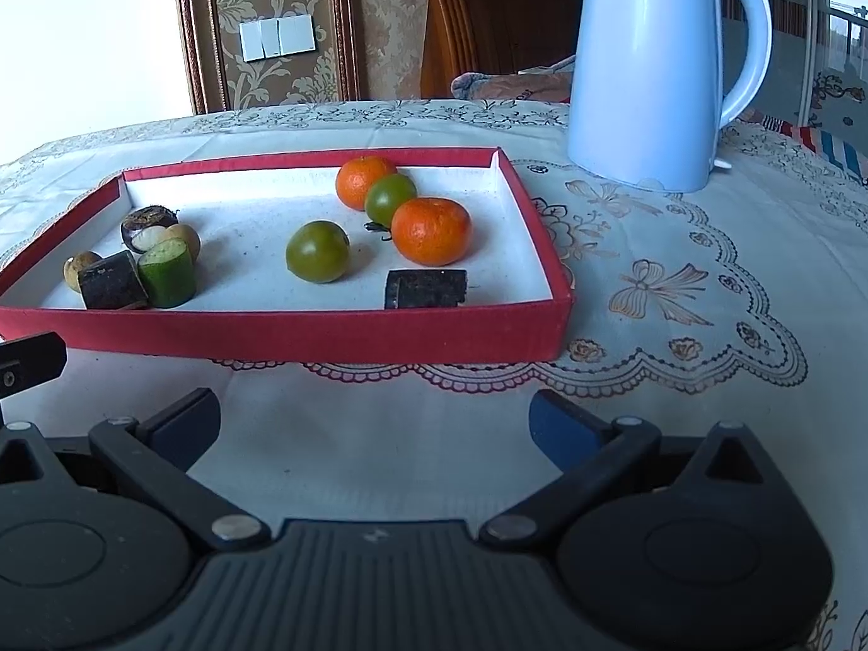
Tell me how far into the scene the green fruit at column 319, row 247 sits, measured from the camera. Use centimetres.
About 23.8 centimetres

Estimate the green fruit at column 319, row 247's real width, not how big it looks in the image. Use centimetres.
About 3.4 centimetres

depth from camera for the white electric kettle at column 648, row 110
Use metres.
About 0.327 metres

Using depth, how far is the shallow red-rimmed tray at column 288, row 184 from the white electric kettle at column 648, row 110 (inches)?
About 12.0 inches

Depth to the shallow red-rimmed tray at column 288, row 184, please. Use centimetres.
About 35.4 centimetres

